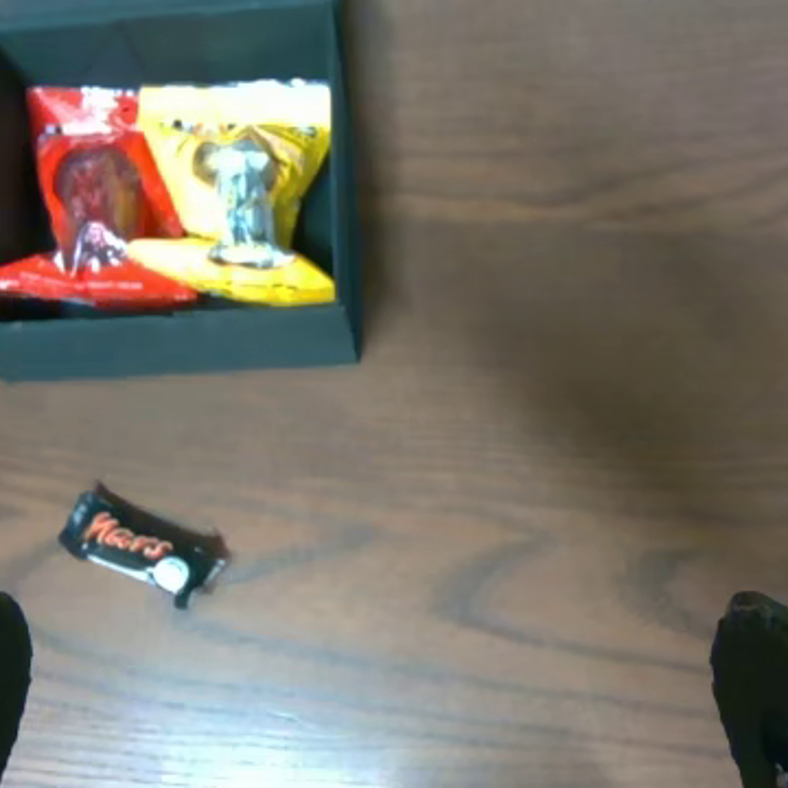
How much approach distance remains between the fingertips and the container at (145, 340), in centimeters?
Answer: 25.6
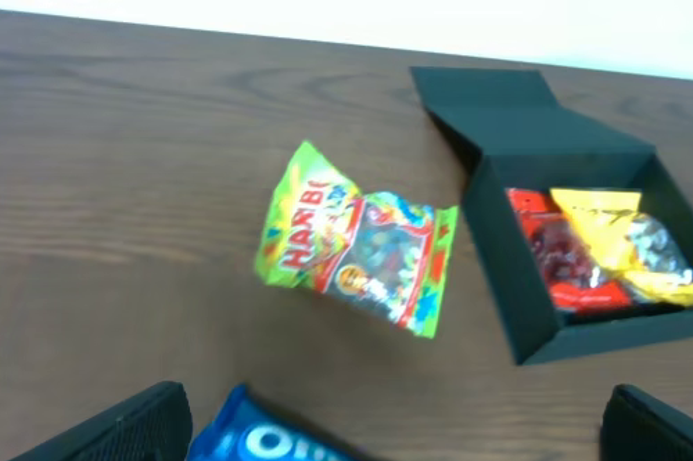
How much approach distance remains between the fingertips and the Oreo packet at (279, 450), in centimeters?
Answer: 12.8
